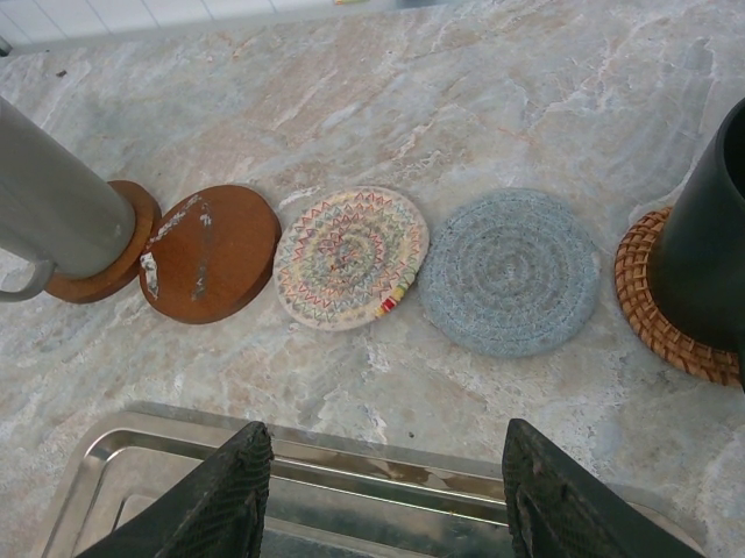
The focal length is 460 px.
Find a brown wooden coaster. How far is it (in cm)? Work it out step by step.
Location: (210, 249)
Edges: (171, 317), (252, 191)
Apparent span = sqrt((252 - 171)^2 + (317 - 191)^2) = 150 px
Real span: about 10.7 cm
Distance = focal length * real span / apparent span = 460 * 10.7 / 150 = 32.8 cm
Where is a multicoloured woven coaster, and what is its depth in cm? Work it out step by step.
Location: (349, 256)
Edges: (282, 304), (420, 212)
Apparent span = sqrt((420 - 282)^2 + (304 - 212)^2) = 166 px
Real span: about 10.6 cm
Distance = focal length * real span / apparent span = 460 * 10.6 / 166 = 29.4 cm
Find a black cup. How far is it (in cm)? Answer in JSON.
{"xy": [711, 233], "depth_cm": 17.2}
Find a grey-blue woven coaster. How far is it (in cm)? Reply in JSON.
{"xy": [509, 270], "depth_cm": 26.6}
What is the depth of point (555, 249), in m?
0.265
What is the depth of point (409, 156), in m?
0.329
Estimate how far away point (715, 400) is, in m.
0.218
